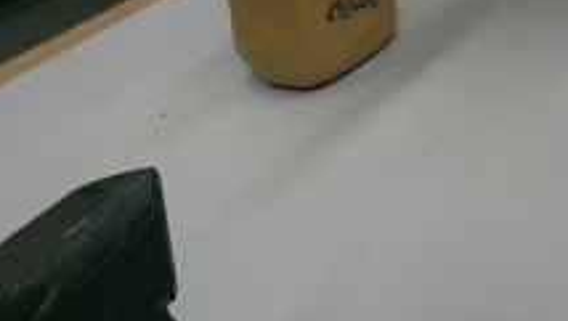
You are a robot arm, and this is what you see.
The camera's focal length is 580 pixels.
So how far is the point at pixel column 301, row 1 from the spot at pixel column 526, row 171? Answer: Approx. 124 mm.
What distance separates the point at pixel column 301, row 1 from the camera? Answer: Approx. 261 mm.
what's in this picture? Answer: A tan, rounded object with dark writing sits on a white surface, with a dark angular piece, probably part of the gripper, at the lower left.
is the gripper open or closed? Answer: Can't tell for sure, since at most one finger is in view.
